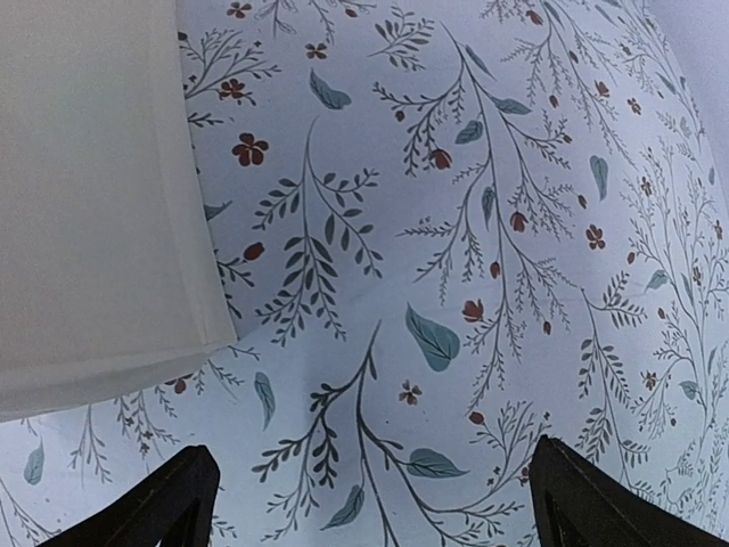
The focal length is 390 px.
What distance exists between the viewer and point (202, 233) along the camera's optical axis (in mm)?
157

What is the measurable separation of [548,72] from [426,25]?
0.297ft

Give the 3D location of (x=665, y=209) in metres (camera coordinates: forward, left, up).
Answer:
(0.233, -0.229, 0.047)

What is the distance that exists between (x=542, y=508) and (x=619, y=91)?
302 mm

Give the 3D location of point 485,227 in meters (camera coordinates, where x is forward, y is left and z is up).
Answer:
(0.189, -0.060, 0.022)

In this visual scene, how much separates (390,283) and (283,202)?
0.196ft

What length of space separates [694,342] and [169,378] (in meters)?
0.348

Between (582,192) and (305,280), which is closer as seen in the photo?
(305,280)

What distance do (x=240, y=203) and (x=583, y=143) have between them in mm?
212

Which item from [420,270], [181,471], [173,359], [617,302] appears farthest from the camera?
[617,302]

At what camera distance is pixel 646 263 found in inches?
8.59

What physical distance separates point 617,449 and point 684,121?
0.303m

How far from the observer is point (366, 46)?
0.623ft

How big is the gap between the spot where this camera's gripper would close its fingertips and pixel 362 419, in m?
0.069

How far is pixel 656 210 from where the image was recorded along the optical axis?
22.9 cm

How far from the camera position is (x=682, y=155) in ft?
0.833

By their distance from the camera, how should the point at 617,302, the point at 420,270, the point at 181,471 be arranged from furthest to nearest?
the point at 617,302, the point at 420,270, the point at 181,471

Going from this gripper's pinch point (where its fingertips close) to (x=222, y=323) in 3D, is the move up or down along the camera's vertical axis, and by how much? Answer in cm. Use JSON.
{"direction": "up", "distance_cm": 3.1}

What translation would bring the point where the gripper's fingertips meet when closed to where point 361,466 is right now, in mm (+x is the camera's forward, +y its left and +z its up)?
(65, 4, -35)

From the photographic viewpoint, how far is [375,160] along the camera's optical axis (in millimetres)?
180

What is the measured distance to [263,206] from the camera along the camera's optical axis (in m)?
0.165

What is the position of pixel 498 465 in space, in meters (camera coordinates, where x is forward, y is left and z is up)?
(0.173, -0.067, -0.099)

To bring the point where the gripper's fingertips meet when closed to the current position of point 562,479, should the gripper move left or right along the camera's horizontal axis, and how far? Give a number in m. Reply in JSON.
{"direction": "right", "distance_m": 0.045}

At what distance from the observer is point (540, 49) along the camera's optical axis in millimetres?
224

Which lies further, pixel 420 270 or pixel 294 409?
pixel 420 270

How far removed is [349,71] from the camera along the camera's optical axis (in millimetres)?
185

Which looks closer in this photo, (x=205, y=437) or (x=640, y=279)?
(x=205, y=437)
